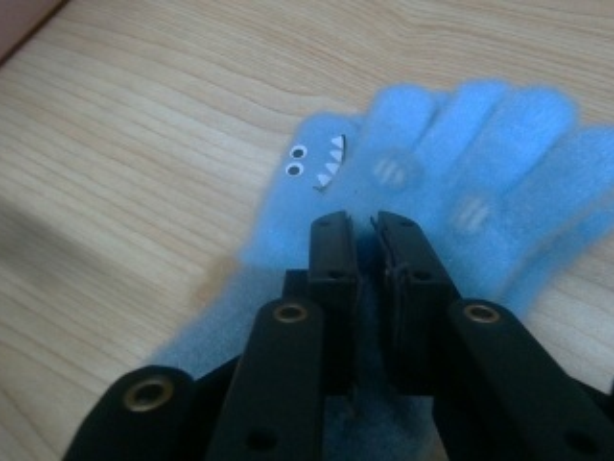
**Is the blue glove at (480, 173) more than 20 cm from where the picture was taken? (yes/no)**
no

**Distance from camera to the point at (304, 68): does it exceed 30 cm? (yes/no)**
no

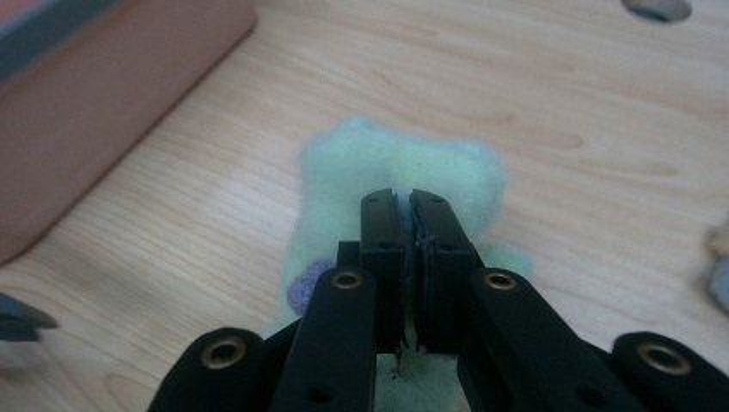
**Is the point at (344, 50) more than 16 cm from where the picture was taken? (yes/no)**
yes

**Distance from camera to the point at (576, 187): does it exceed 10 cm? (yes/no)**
yes

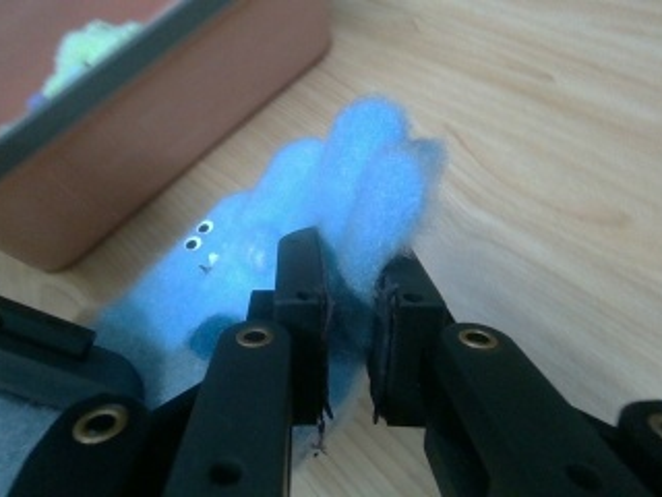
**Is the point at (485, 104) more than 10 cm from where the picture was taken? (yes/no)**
yes

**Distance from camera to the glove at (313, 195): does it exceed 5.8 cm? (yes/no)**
yes

